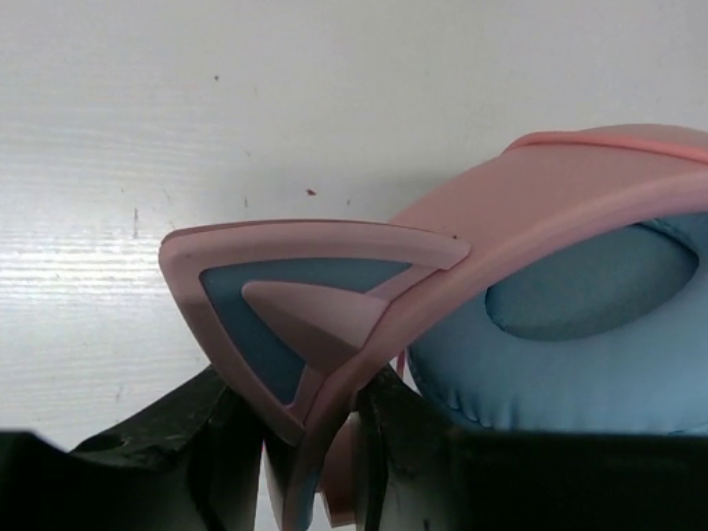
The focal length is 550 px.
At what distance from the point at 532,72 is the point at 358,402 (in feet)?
1.05

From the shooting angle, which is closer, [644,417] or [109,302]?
[644,417]

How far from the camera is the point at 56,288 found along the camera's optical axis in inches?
12.00

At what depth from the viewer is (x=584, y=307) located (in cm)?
13.4

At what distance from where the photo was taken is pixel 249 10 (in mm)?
321

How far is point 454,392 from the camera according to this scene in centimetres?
12.4

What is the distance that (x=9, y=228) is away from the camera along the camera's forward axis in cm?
29.8

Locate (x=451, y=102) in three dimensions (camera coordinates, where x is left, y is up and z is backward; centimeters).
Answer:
(-6.1, 10.3, -35.0)

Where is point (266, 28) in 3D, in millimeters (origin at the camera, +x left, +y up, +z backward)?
(52, 140, -324)

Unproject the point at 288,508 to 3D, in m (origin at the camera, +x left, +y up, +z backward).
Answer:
(0.015, -0.057, -0.125)

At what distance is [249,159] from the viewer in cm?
32.5

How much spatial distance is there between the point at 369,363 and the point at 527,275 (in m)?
0.05

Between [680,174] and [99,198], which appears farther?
[99,198]

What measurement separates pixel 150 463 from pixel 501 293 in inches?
3.94

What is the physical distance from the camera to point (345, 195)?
339 millimetres

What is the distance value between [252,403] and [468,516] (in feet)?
0.26

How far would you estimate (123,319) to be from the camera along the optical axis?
1.029 feet

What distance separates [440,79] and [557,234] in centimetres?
26.7

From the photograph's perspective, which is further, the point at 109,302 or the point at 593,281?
the point at 109,302

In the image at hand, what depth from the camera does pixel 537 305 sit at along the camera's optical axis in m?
0.14

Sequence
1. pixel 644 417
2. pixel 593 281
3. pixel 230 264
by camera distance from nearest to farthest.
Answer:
1. pixel 230 264
2. pixel 644 417
3. pixel 593 281

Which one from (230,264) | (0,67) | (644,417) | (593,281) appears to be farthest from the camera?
(0,67)

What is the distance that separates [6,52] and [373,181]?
21.9cm
